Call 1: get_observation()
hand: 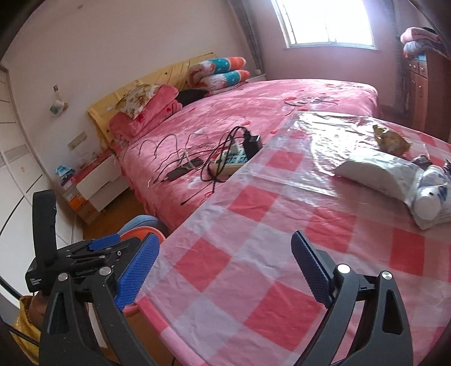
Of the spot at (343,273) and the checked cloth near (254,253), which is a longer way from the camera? the checked cloth near (254,253)
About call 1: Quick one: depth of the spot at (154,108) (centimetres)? 136.8 cm
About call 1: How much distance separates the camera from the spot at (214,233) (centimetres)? 22.2 cm
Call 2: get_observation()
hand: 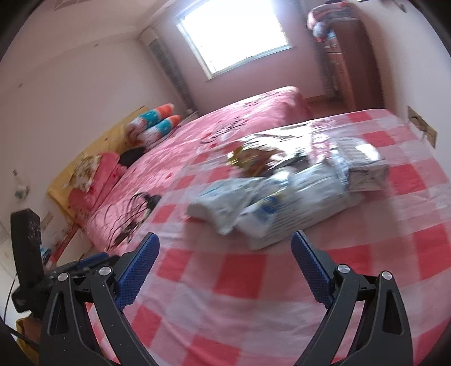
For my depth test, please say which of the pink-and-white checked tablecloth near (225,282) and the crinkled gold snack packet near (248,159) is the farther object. the crinkled gold snack packet
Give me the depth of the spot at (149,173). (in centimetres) 112.8 cm
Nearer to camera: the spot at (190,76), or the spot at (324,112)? the spot at (324,112)
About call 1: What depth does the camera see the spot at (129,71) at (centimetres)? 147.4 cm
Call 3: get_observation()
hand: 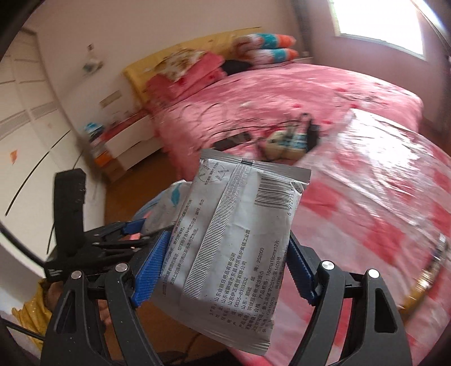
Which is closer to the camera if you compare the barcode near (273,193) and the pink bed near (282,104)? the barcode
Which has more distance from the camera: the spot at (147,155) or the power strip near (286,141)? the spot at (147,155)
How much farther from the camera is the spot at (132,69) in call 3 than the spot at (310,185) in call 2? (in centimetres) 114.1 cm
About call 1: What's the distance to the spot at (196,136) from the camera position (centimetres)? 85.5 cm
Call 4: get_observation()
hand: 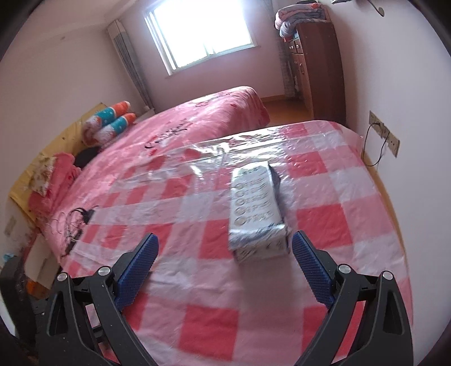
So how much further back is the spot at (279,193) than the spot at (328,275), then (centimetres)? 15.4 cm
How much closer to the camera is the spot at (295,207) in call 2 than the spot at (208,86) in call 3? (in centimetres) 122.4 cm
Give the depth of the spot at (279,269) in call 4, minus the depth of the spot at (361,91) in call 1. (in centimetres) -62.6 cm
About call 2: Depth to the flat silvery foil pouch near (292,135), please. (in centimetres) 36.6 cm
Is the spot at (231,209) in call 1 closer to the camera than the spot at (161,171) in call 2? yes
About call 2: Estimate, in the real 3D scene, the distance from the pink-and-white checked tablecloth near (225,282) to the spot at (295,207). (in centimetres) 11.8 cm
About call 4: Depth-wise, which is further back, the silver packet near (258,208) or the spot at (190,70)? the spot at (190,70)
